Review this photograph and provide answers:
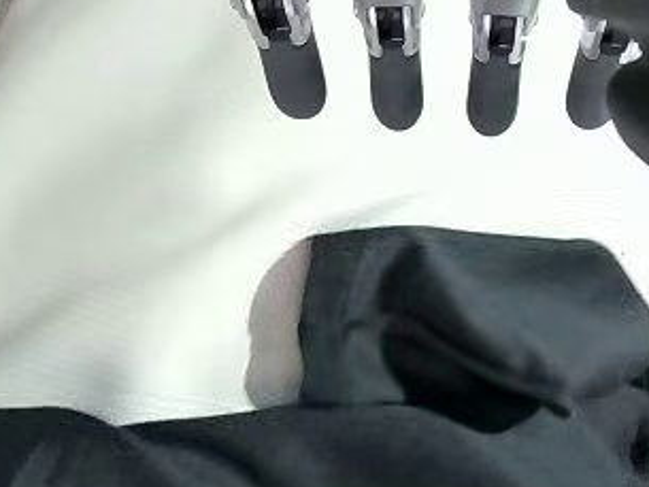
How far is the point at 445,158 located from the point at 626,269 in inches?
5.89

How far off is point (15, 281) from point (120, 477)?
9.6 cm

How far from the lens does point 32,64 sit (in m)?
0.319

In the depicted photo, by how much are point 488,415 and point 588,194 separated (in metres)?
0.147

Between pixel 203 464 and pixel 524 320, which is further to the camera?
pixel 524 320

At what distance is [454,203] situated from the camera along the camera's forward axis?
314mm

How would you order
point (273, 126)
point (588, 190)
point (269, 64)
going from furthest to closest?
1. point (588, 190)
2. point (273, 126)
3. point (269, 64)

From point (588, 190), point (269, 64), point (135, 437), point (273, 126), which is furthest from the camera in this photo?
point (588, 190)

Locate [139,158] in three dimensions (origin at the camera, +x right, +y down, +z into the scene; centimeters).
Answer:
(-7.6, -3.5, 29.7)

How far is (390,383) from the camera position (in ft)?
0.947

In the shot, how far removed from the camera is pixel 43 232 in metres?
0.301

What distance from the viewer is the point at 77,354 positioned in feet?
0.933

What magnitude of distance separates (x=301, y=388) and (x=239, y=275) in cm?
5.4

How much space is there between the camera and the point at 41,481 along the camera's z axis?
0.252 m

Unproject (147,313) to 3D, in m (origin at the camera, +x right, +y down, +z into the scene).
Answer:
(-0.070, 0.029, 0.284)

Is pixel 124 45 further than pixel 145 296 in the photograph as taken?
Yes

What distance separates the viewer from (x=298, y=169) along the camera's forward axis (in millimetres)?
288

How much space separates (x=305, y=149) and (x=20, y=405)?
151mm

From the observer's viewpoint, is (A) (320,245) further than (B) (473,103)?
Yes

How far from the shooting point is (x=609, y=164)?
14.35 inches

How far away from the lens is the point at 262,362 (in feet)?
0.924

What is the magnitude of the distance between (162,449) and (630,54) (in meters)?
0.219

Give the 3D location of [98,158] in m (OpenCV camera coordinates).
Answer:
(-0.093, -0.036, 0.301)
